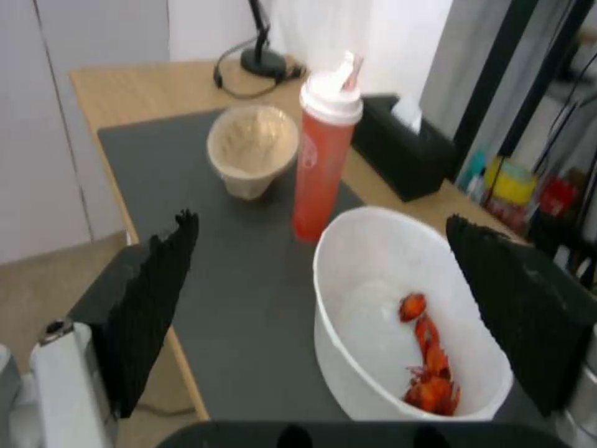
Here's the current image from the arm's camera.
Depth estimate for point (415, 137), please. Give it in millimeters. 628 millimeters.
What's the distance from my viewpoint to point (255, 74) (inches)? 36.2 inches.
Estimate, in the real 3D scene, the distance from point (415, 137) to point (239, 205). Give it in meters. 0.378 meters.
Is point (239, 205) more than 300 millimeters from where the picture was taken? Yes.
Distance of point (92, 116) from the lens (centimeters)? 63.1 centimeters.
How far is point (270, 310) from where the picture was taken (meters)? 0.413 meters.
